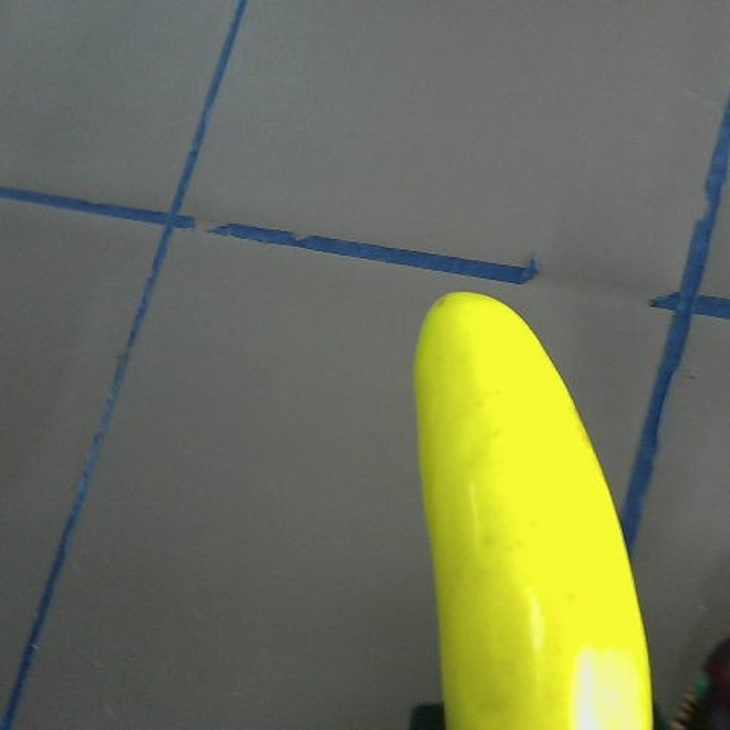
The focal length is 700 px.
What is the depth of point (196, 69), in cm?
57.6
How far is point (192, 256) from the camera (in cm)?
53.1
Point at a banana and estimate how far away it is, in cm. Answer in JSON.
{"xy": [545, 647], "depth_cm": 11.0}
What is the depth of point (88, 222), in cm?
59.3
